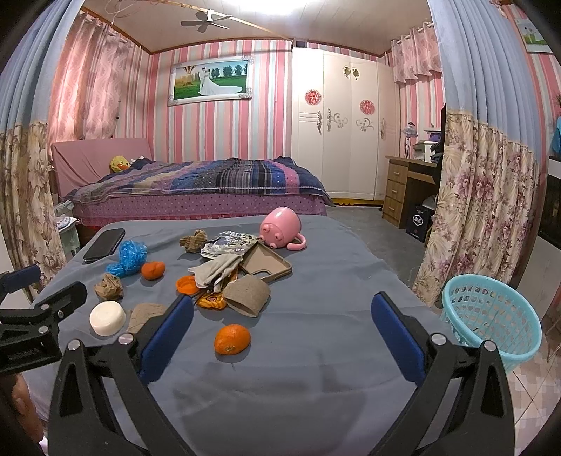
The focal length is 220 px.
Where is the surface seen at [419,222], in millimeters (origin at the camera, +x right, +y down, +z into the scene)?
(1344, -79, 1794)

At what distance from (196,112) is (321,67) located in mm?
1939

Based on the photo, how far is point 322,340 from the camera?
0.764ft

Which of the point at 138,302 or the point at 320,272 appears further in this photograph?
the point at 320,272

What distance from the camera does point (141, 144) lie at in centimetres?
262.3

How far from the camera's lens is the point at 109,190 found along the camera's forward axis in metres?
1.236

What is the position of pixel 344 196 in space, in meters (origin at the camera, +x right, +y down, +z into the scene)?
(0.857, -0.463, 2.829)

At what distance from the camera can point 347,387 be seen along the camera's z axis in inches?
6.67

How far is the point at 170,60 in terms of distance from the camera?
2349 millimetres

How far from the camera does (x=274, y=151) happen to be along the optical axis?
3.130m

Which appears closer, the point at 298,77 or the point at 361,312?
the point at 361,312

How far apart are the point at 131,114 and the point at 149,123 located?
1.381ft

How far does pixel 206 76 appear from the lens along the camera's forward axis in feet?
8.384

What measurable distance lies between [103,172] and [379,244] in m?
2.917

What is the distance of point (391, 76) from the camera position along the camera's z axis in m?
2.239

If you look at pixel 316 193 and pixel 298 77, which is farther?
pixel 298 77

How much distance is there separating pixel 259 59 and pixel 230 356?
3.618 metres

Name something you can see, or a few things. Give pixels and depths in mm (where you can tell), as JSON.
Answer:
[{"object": "orange", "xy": [232, 338], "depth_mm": 211}, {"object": "teal basket", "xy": [491, 320]}, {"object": "brown tray", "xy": [266, 264], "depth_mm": 393}, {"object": "crushed cup", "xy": [247, 294], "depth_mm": 276}]
